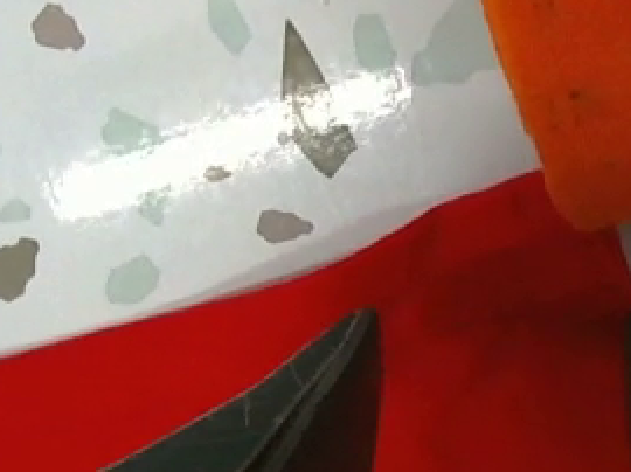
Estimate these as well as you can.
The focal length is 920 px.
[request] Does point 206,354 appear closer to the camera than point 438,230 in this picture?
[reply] No.
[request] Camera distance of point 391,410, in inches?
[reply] Roughly 6.7 inches.
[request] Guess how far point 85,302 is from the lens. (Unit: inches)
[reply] Roughly 7.8 inches.
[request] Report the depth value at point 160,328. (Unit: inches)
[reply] Roughly 7.5 inches.
